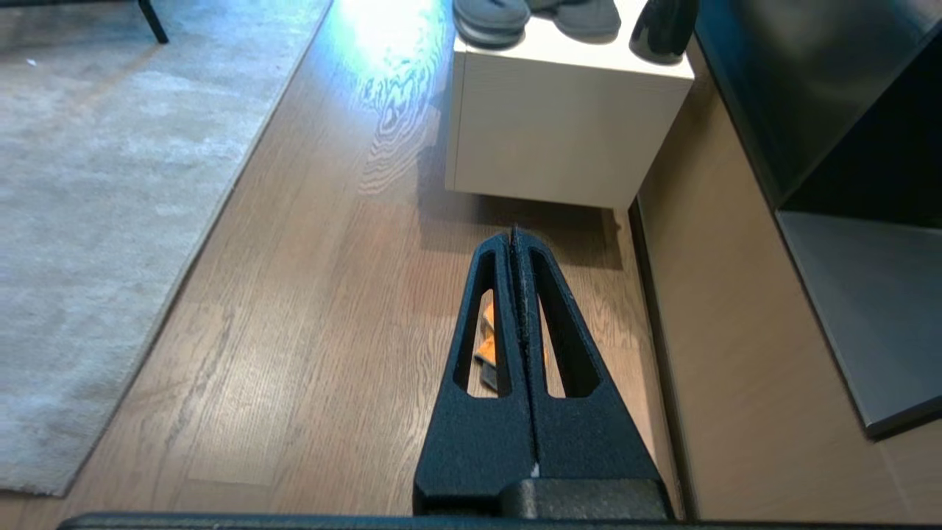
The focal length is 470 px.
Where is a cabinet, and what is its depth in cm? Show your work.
Position in the image: (558, 140)
Edge pixels: (449, 85), (677, 112)
Apparent span = sqrt((677 - 449)^2 + (112 - 85)^2) = 230 px
True span ≈ 38.1 cm
Depth = focal length * true span / apparent span = 470 * 38.1 / 230 = 77.9 cm
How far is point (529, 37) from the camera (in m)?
0.76
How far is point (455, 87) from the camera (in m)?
0.77
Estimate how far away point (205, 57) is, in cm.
131.5
